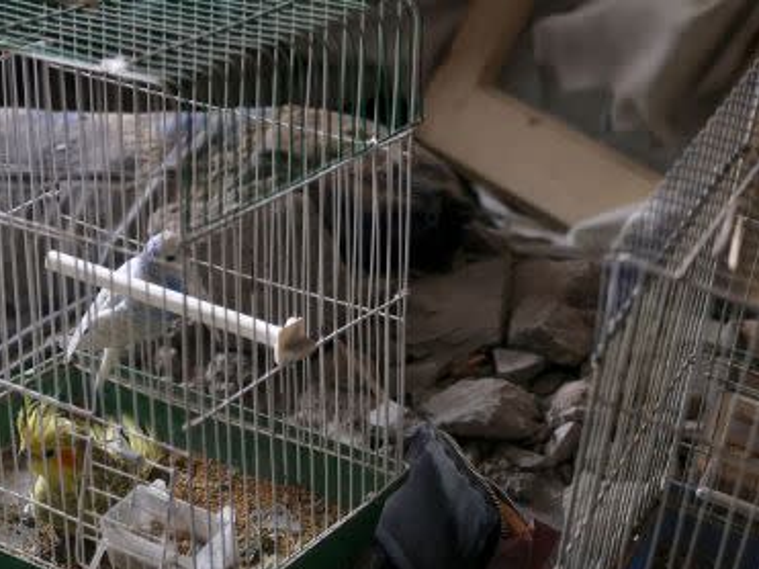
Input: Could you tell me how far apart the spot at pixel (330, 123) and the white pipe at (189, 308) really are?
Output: 0.21 m
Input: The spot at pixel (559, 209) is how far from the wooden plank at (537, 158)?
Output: 0.07 m
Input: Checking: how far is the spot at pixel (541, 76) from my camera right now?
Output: 2.30 m
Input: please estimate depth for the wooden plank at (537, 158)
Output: 2.21 m
